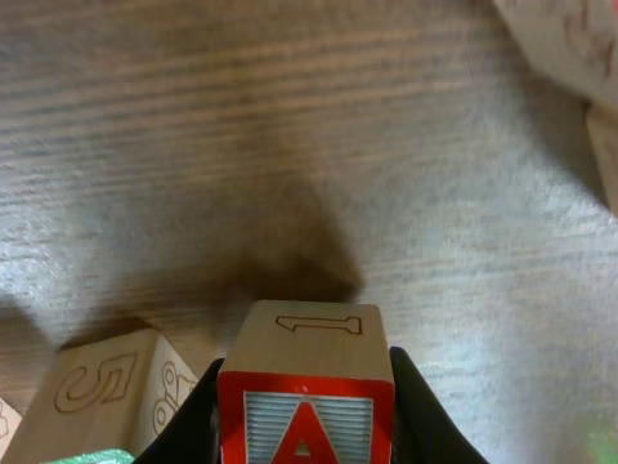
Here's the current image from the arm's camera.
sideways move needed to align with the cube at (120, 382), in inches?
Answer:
Just about 1.6 in to the left.
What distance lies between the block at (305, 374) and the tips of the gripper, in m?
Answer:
Roughly 0.026 m.
